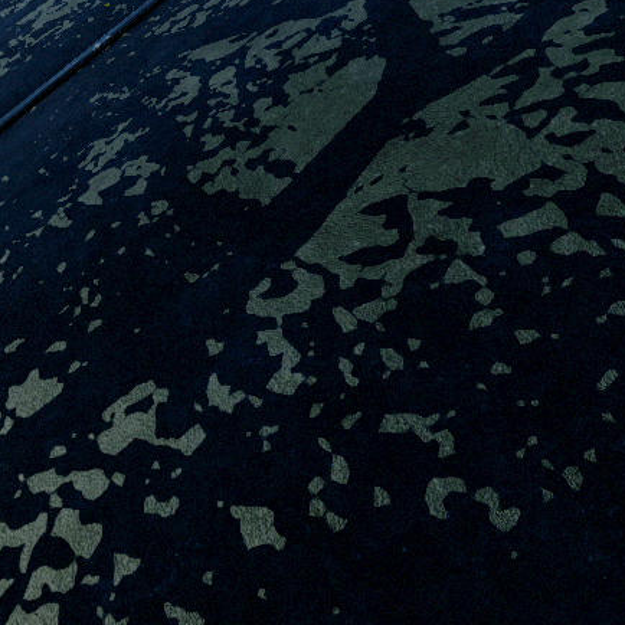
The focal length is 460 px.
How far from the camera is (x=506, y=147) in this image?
246 cm

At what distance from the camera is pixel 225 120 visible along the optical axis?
3.43 m

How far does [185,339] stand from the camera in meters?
2.57

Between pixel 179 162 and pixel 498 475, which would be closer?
pixel 498 475

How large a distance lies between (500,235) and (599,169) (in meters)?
0.56

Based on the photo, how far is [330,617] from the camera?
1.66m

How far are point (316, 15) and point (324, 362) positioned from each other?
306 centimetres

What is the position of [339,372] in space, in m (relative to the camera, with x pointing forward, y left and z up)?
(2.14, -0.12, -0.28)

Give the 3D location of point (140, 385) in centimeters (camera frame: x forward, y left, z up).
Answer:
(252, 94, -40)

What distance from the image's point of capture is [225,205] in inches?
118

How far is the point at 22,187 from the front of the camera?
398 centimetres

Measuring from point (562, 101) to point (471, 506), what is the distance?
7.04 feet

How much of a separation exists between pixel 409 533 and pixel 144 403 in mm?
1490

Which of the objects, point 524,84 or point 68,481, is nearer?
point 68,481

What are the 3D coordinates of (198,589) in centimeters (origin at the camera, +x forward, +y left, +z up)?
(187, 47, -113)

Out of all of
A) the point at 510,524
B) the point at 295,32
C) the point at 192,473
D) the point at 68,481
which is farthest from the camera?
the point at 295,32

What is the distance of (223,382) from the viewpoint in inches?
91.9

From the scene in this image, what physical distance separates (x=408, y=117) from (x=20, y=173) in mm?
3466

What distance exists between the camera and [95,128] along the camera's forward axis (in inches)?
160

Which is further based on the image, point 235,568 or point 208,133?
point 208,133

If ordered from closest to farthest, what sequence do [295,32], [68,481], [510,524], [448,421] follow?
[510,524] < [448,421] < [68,481] < [295,32]

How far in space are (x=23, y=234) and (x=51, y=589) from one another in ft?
8.67

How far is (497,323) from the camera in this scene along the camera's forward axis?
199cm
